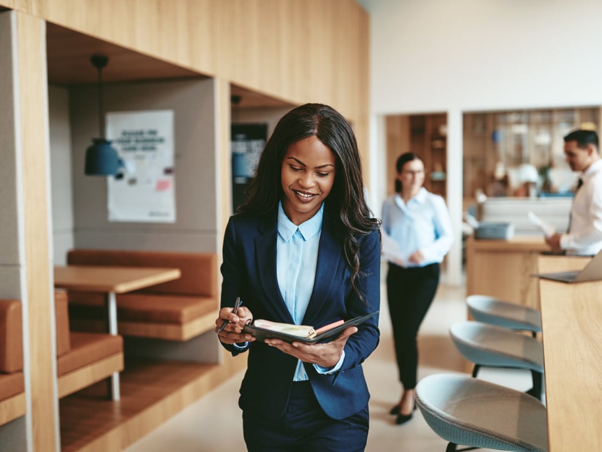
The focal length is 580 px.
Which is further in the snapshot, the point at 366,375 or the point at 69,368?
the point at 366,375

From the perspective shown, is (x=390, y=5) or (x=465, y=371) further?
(x=390, y=5)

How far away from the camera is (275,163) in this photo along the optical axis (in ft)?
5.78

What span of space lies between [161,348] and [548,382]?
12.6 ft

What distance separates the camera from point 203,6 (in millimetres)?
4333

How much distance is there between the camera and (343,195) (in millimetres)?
1761

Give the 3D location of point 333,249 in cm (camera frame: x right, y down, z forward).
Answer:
(10, 7, 175)

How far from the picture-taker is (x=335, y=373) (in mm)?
1685

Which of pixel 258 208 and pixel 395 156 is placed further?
pixel 395 156

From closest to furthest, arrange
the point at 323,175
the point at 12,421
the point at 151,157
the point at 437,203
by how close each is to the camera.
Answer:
the point at 323,175, the point at 12,421, the point at 437,203, the point at 151,157

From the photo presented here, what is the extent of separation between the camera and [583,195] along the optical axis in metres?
4.04

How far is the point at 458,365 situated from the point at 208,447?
2.43 meters

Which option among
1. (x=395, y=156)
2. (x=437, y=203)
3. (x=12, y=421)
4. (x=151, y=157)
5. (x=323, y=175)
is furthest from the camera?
(x=395, y=156)

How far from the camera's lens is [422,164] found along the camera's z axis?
409 cm

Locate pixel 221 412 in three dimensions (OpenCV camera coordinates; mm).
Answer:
(-550, 1296, 4055)

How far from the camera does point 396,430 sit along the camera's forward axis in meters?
3.72

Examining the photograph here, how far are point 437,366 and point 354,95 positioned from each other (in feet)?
15.3

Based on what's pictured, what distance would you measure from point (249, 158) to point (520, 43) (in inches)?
177

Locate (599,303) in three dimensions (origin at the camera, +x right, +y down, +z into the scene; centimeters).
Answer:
(129, 34, 252)

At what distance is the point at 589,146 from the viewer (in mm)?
4080

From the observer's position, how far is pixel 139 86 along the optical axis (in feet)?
15.8

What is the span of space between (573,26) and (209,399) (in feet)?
23.7

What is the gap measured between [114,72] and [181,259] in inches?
60.6
